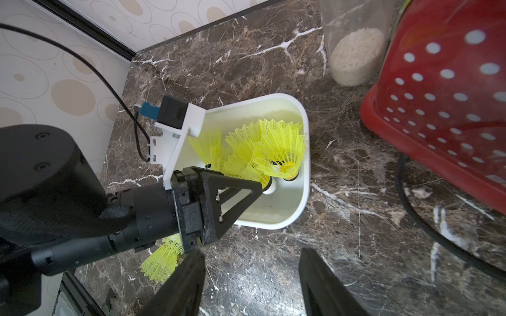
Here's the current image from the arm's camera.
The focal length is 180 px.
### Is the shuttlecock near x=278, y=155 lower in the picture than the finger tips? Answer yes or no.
no

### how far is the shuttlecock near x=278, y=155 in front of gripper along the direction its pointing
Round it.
16cm

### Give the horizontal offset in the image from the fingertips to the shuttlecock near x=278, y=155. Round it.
3cm to the right

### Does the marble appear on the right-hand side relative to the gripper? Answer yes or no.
yes

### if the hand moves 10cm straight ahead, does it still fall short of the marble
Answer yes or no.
yes

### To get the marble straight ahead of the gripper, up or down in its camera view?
up

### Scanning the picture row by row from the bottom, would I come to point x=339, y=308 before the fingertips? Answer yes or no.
yes

